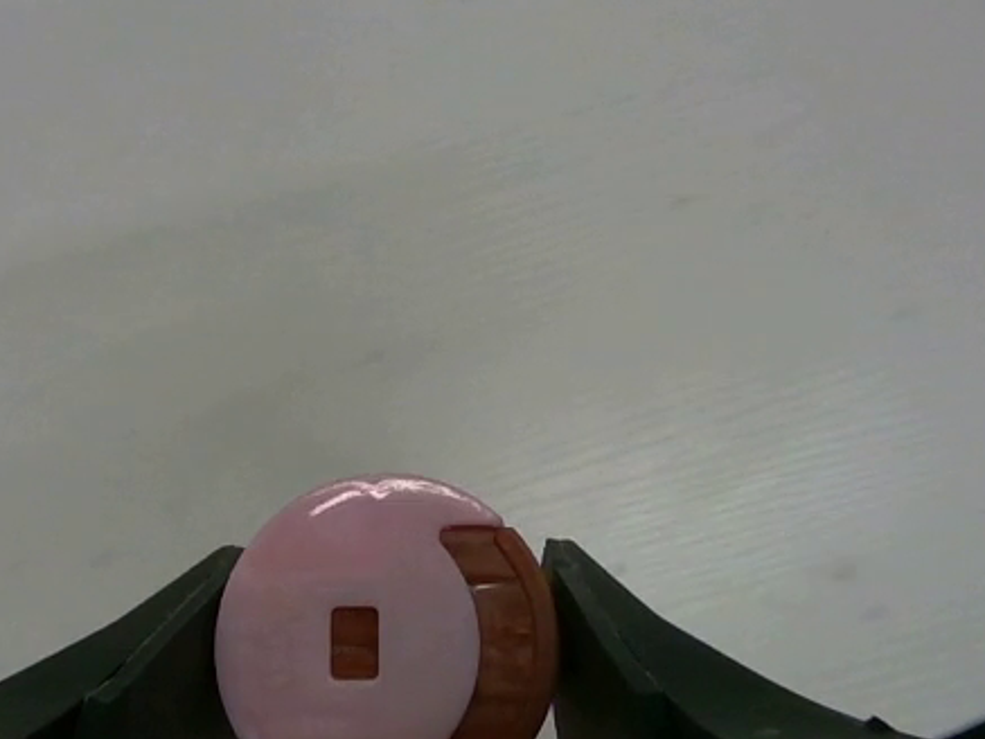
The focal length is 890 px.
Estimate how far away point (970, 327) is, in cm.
25.5
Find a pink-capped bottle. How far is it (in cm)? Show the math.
Position in the image: (357, 692)
Edge pixels: (215, 650), (557, 650)
Apparent size = 557 - 215 = 342 px
Real size: about 4.5 cm
Distance from the camera = focal length * real size / apparent size = 890 * 4.5 / 342 = 11.7 cm
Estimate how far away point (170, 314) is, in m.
0.29
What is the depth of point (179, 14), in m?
0.32
